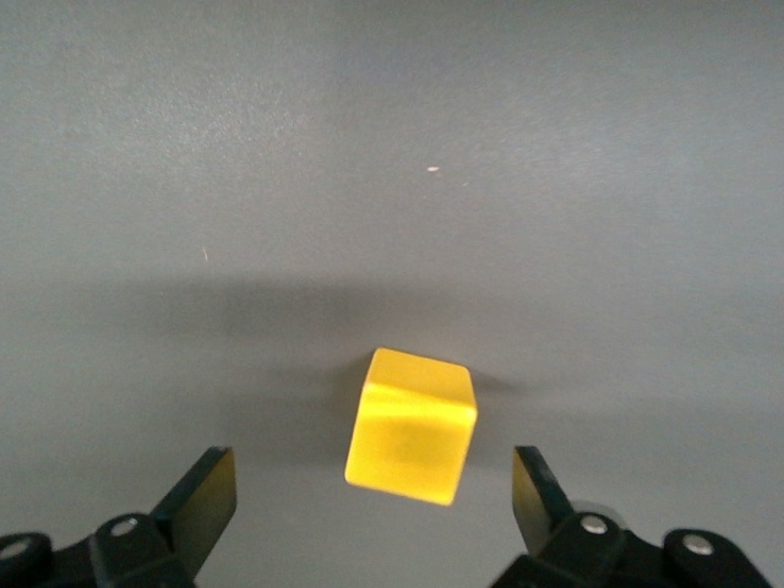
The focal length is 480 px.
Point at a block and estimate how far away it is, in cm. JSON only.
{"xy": [418, 403], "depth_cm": 19.8}
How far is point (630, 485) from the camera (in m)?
0.254
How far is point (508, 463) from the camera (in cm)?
25.6
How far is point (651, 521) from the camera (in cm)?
25.8
